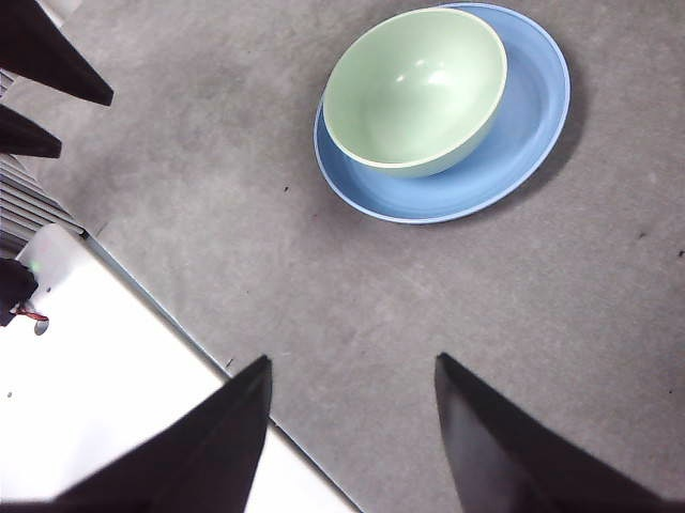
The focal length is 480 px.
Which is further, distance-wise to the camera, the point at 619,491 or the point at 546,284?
the point at 546,284

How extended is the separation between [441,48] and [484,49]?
4.4 cm

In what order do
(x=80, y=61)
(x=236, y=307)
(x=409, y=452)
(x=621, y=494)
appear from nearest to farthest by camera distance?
(x=621, y=494) < (x=80, y=61) < (x=409, y=452) < (x=236, y=307)

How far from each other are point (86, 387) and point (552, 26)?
1.660 feet

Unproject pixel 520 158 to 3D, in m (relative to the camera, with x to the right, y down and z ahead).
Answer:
(0.124, -0.071, 0.355)

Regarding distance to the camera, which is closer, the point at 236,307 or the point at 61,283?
the point at 236,307

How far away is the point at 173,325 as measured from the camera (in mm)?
436

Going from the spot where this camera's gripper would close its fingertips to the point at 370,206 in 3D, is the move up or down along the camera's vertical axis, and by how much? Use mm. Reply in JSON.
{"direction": "up", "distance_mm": 68}

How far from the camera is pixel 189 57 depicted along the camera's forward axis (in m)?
0.546

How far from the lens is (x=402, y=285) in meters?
0.364

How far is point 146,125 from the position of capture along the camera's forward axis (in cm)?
53.3

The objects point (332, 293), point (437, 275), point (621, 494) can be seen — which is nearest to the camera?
point (621, 494)

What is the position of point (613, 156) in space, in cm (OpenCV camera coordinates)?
(18.3, -6.9, 33.9)

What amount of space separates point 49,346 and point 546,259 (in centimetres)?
45.4

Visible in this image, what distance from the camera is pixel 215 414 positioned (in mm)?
91

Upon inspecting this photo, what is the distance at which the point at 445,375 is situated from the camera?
0.109 m

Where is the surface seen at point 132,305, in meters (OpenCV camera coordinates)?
(-0.203, 0.047, 0.449)

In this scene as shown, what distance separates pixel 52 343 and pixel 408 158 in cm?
38.0

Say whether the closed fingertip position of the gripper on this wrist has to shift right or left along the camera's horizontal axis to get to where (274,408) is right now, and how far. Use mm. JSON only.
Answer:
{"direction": "left", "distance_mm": 59}

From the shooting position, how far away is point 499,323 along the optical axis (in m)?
0.329

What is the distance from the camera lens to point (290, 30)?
1.648 feet

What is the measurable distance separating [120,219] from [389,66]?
308 mm

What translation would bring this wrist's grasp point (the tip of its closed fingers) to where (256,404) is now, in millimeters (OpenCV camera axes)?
(-22, 3, -17)

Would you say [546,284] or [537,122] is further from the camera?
[537,122]

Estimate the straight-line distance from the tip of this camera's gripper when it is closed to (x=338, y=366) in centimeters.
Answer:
24.3

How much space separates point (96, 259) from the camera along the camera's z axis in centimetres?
48.7

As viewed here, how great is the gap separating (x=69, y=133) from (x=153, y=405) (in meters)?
0.365
